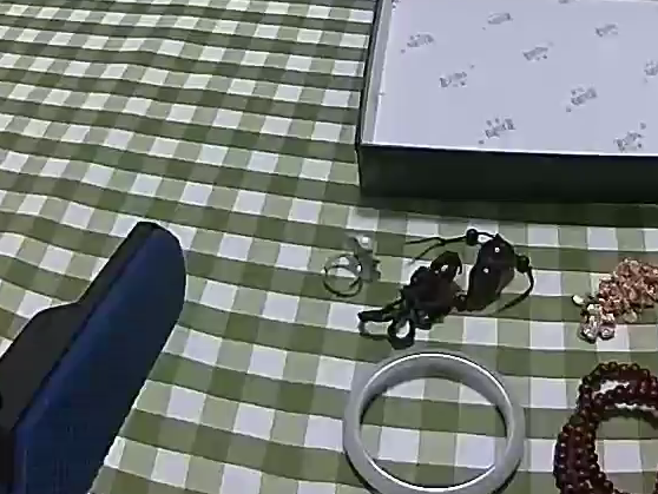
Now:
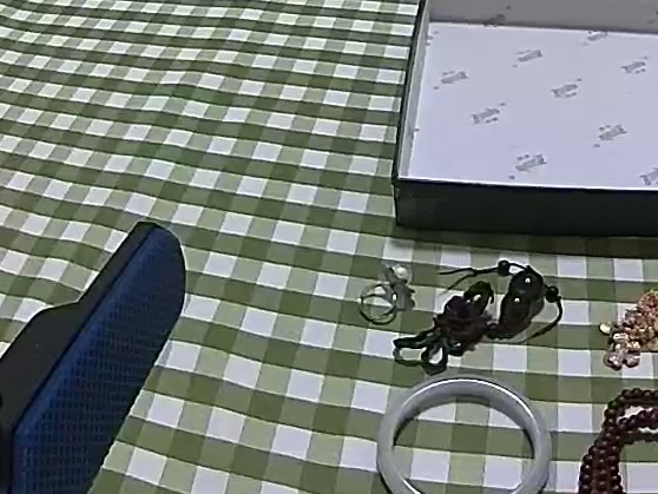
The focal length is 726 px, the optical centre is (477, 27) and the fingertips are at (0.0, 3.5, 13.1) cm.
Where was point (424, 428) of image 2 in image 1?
[392, 405]
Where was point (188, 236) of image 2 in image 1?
[148, 208]
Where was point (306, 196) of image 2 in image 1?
[267, 164]
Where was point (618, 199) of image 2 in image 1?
[591, 165]
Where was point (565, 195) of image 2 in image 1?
[536, 160]
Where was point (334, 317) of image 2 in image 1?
[297, 290]
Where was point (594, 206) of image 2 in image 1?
[567, 172]
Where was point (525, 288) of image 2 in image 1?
[494, 258]
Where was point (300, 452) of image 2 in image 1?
[263, 431]
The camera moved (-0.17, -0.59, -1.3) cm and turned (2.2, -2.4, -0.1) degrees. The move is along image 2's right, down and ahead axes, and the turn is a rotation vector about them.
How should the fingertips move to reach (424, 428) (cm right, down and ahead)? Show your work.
Match in image 1: (392, 405)
Lens distortion: too large to triangulate
Depth ≈ 26.2 cm
Right of the camera ≈ -2.2 cm
Down from the camera ≈ 16.3 cm
Offset = (right, down, depth) - fingertips = (-2.2, 16.3, 26.2) - (0.0, 3.5, 13.1) = (-2.2, 12.8, 13.1) cm
Between the fingers? no
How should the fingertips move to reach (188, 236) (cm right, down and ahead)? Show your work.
Match in image 1: (148, 208)
Lens distortion: too large to triangulate
Depth ≈ 33.9 cm
Right of the camera ≈ -14.8 cm
Down from the camera ≈ 10.7 cm
Offset = (right, down, depth) - fingertips = (-14.8, 10.7, 33.9) - (0.0, 3.5, 13.1) = (-14.8, 7.2, 20.8) cm
Between the fingers? no
